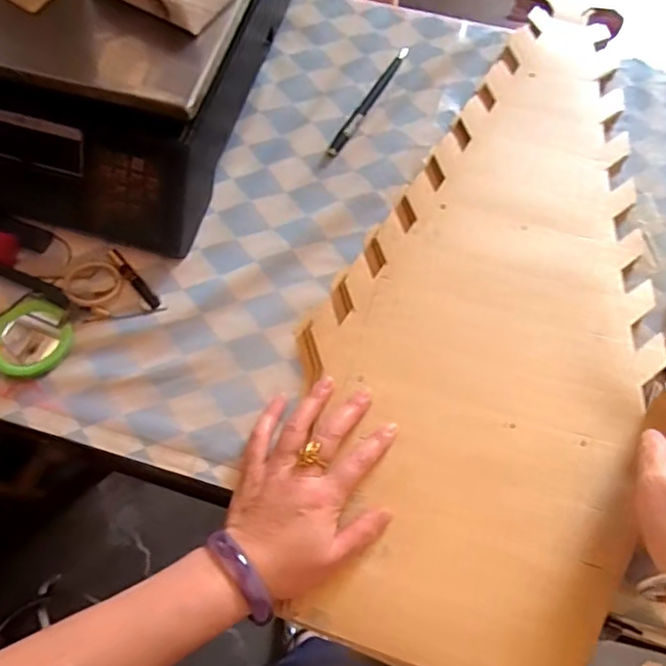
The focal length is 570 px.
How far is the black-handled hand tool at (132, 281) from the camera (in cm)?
49.4
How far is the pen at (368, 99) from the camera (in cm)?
56.2
